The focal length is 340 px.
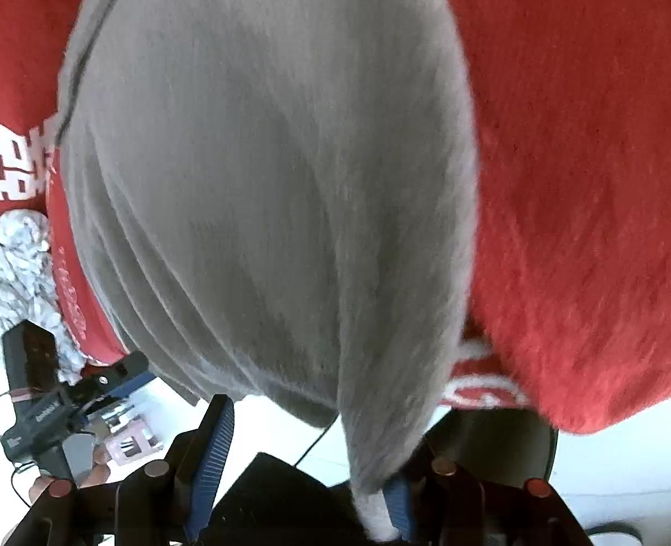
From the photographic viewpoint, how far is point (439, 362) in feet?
0.24

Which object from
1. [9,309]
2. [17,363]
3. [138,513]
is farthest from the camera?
[9,309]

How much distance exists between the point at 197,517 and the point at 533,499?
0.282 feet

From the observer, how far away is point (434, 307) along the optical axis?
0.233ft

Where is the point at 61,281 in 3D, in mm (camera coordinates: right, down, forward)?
(-615, -4, 589)

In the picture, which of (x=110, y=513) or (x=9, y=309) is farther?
(x=9, y=309)

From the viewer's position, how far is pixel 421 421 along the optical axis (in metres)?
0.08

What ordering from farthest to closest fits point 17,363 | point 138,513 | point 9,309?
point 9,309
point 17,363
point 138,513

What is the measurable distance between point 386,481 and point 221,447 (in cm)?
5.2

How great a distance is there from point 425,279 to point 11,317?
3.587 ft

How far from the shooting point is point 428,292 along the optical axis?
0.232 ft

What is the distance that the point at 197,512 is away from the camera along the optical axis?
2.52 inches

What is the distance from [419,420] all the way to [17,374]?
1.058ft

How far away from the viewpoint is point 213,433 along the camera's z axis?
0.09 meters

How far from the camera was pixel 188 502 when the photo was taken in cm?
6.1

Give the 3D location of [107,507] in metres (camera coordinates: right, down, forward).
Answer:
(-0.055, 0.056, 0.054)

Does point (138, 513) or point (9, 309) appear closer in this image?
point (138, 513)

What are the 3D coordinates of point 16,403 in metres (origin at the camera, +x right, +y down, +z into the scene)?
(-0.271, 0.101, 0.177)

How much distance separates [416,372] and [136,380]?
9.30 inches

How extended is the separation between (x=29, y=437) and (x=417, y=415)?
29.7 centimetres

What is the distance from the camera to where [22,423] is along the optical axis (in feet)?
0.56

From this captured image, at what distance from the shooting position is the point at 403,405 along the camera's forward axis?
3.11 inches
